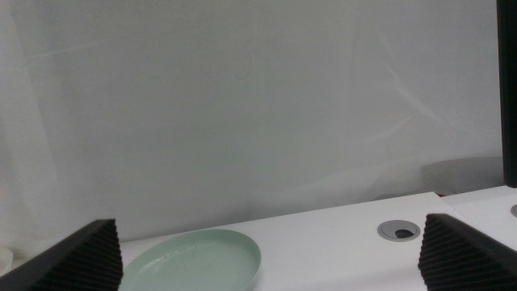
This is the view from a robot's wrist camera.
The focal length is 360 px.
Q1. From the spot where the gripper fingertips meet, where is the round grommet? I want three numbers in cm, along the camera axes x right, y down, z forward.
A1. (19.6, 8.4, 39.1)

